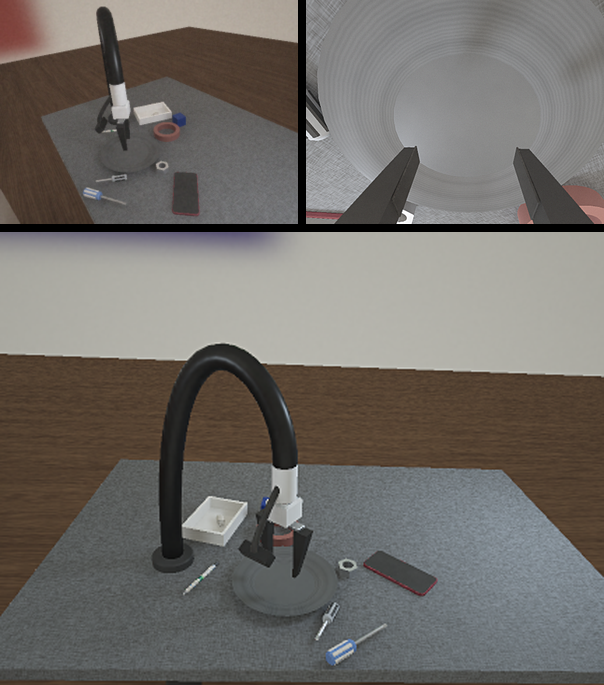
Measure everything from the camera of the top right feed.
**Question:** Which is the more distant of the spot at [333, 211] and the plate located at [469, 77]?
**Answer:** The spot at [333, 211].

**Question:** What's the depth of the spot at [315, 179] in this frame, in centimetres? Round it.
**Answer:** 20 centimetres.

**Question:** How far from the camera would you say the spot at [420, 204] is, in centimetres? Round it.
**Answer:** 18 centimetres.

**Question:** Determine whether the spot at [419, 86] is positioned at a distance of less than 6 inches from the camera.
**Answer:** Yep.

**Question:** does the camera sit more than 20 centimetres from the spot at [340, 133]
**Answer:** Nope.

